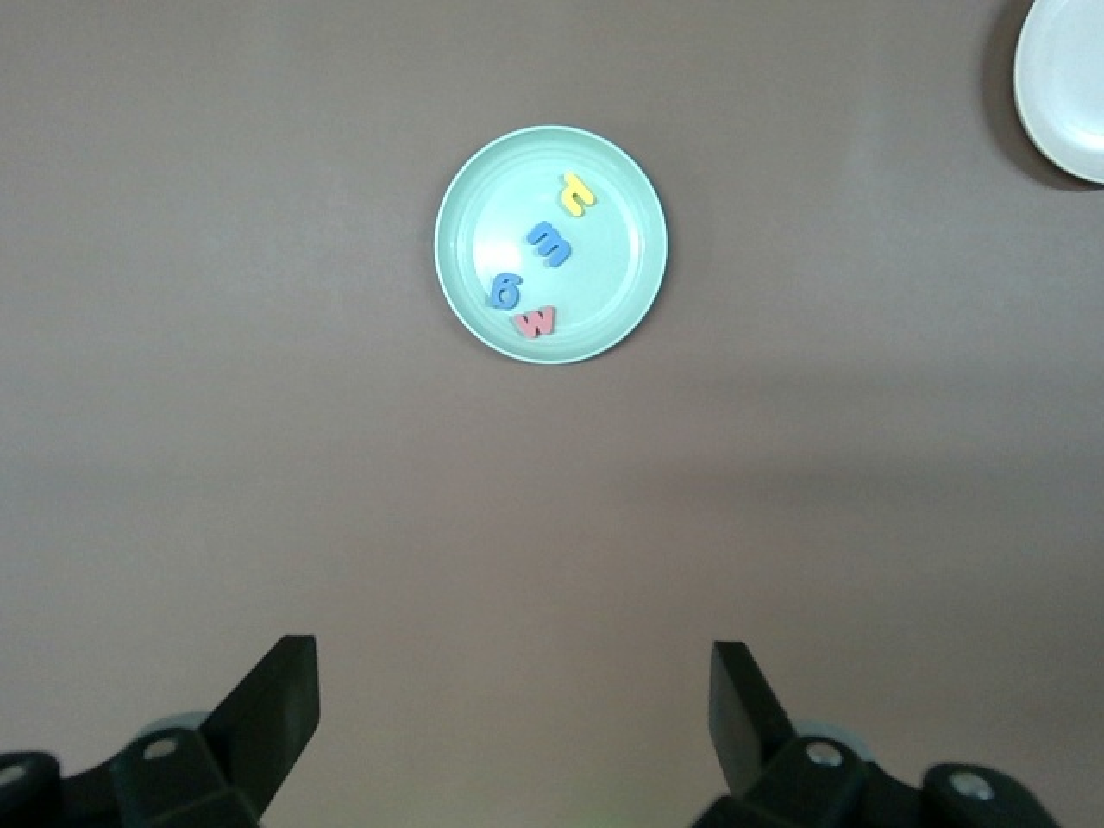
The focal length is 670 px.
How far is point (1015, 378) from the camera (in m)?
0.610
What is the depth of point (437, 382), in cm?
61.9
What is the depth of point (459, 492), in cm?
63.7
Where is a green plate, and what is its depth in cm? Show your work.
Position in the image: (549, 219)
Opposite edges: (551, 126), (551, 363)
Size in the image = 363 - 126 = 237 px
Actual size ≈ 19.9 cm
Depth = focal length * actual size / size in the image = 670 * 19.9 / 237 = 56.3 cm
